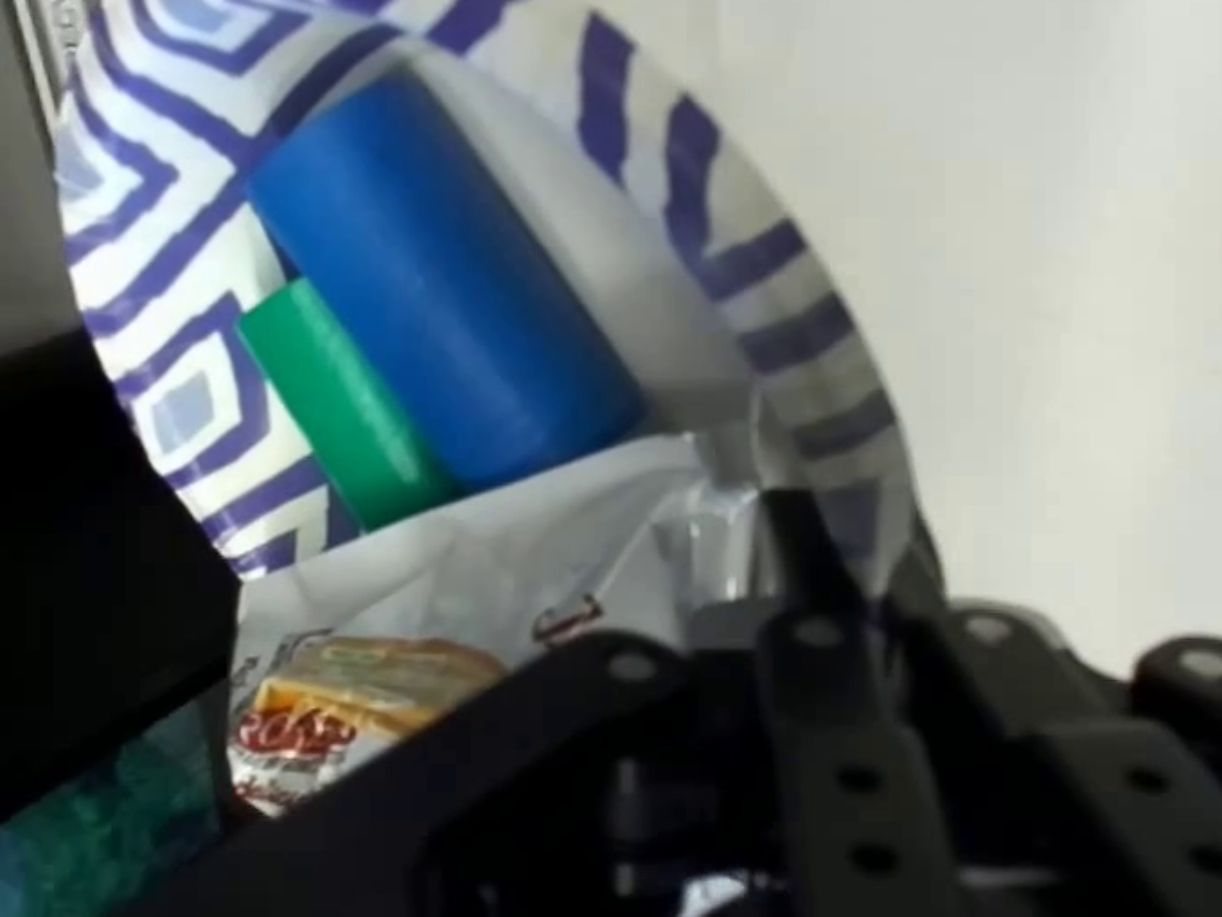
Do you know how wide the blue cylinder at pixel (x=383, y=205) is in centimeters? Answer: Looks like 3.1 centimetres.
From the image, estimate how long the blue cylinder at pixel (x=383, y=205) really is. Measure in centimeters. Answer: I'd say 5.9 centimetres.
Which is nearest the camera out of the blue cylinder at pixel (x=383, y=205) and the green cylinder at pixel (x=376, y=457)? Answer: Looks like the blue cylinder.
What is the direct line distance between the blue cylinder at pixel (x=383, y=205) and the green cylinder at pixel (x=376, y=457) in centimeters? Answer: About 4.6 centimetres.
